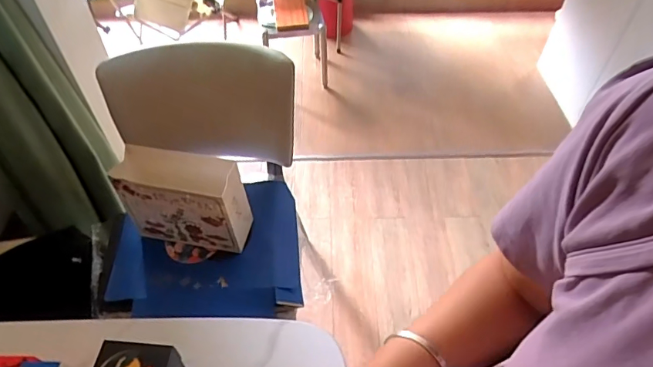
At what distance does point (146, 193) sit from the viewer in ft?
3.155

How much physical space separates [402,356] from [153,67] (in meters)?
0.868

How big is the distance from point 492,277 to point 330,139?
1.608 meters

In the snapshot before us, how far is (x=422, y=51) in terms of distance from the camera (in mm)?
2179

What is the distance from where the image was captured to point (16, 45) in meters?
1.135

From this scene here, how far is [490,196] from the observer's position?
170.4cm

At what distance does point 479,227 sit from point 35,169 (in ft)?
4.676

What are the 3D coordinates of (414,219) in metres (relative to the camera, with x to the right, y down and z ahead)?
(0.323, 0.132, 1.681)

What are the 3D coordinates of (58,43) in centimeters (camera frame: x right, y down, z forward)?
(-72.4, -37.9, 123.7)

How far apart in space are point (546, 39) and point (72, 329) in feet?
7.179

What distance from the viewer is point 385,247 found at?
62.68 inches

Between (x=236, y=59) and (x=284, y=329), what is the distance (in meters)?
0.594

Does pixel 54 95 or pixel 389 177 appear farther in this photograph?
pixel 389 177

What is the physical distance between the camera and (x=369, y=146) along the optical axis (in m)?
2.064

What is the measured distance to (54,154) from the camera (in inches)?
51.96

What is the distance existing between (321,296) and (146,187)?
18.54 inches

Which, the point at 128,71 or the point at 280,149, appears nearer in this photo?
the point at 128,71

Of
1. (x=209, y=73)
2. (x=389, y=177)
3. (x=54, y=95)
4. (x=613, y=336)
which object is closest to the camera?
(x=613, y=336)

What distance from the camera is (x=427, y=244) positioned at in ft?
5.274

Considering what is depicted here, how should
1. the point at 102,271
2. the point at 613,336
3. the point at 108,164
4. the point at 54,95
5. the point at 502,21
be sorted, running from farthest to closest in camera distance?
the point at 502,21 → the point at 108,164 → the point at 54,95 → the point at 102,271 → the point at 613,336

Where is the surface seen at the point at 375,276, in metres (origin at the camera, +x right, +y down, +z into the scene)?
(0.162, 0.310, 1.526)

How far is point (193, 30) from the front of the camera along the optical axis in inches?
97.57
